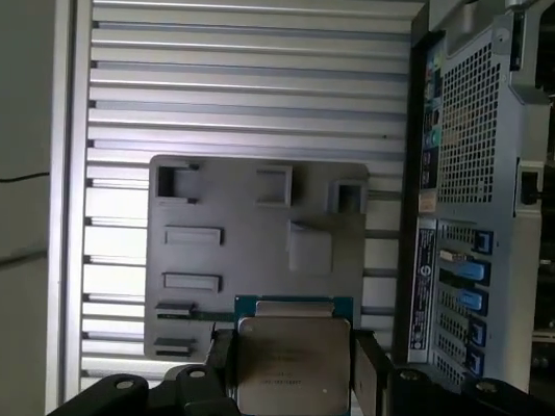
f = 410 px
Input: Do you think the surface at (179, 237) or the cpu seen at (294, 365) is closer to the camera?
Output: cpu seen at (294, 365)
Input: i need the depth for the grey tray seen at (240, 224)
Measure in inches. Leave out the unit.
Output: 16.2
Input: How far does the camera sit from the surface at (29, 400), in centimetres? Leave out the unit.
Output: 124.7
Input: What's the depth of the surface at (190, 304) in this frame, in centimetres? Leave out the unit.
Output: 40.9
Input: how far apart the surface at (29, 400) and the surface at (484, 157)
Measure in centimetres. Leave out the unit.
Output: 148.4
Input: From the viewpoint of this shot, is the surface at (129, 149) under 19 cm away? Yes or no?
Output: No.
